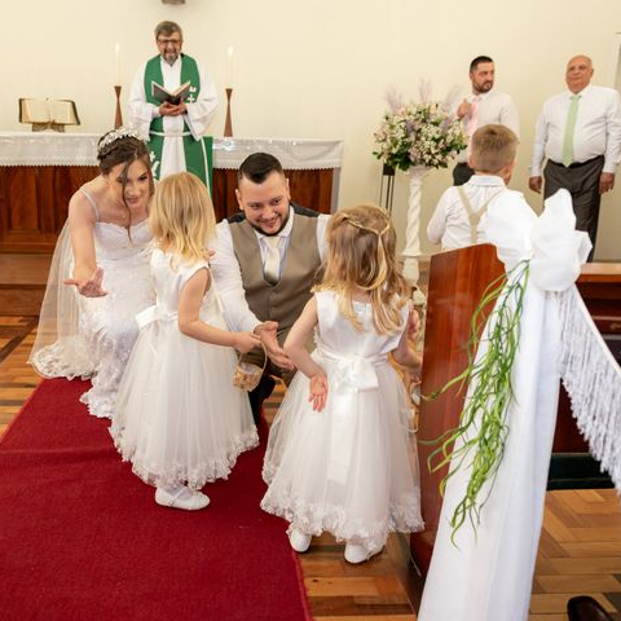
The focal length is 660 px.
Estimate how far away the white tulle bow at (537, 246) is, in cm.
135.6
